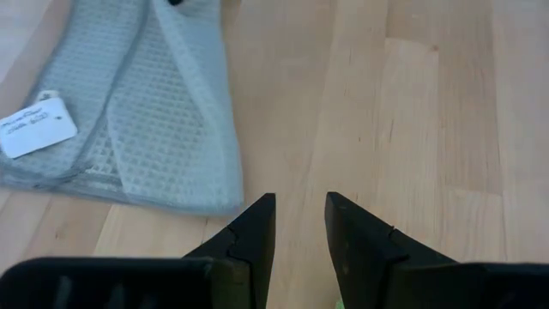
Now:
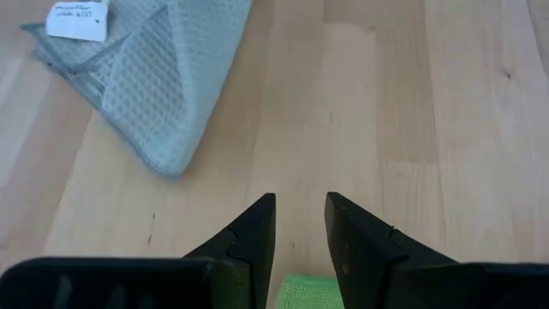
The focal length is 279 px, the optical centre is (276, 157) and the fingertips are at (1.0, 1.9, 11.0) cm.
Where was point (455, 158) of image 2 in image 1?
[521, 189]
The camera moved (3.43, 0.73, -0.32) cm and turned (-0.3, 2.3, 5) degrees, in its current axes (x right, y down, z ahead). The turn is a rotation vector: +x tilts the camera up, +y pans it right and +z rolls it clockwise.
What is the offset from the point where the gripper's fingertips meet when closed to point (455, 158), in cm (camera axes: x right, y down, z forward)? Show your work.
Match in image 1: (521, 189)
Lens distortion: small
With the camera's turn undone = (521, 189) rotated by (0.3, -2.3, -5) degrees = (503, 166)
Parallax in x = 503 - 455 = 48 px
Pixels from centre = 503 - 276 = 227 px
Depth = (focal length * move right - pixels from centre * move ahead) / parallax = (279 * 3.43 - 227 * (-0.32)) / 48 = (956.97 - (-72.64)) / 48 = 1029.61 / 48 = 21.5 cm
Right of the camera: about 14.0 cm
Down from the camera: about 0.1 cm
From the fingertips = (right, down, depth) - fingertips = (14.0, 0.1, 21.5) - (1.0, 1.9, 11.0) = (13.0, -1.8, 10.5) cm
Between the fingers? no
